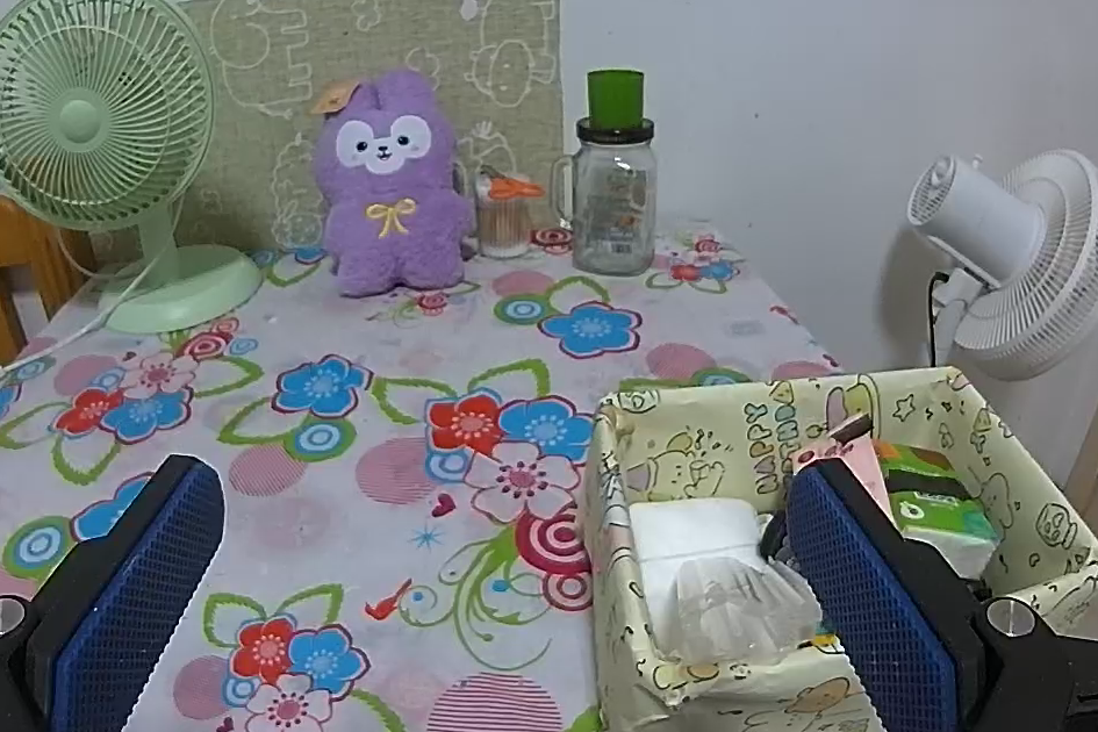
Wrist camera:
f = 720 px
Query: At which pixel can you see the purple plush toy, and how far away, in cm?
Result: (x=389, y=195), 64.1 centimeters
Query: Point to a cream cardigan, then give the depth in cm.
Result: I can't see the cream cardigan here.
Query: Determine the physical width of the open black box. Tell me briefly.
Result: No open black box in view, so I can't say.
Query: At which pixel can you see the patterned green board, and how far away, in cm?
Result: (x=380, y=38), 70.4 centimeters
